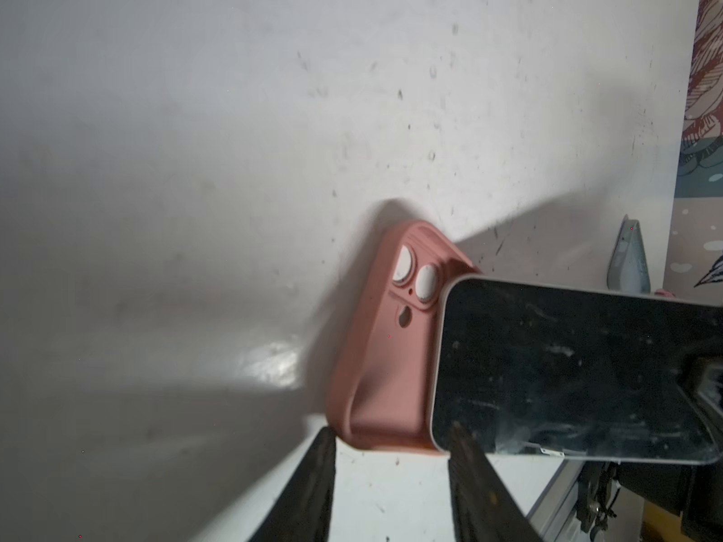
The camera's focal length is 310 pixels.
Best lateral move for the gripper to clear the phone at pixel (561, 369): left.
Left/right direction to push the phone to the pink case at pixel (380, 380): left.
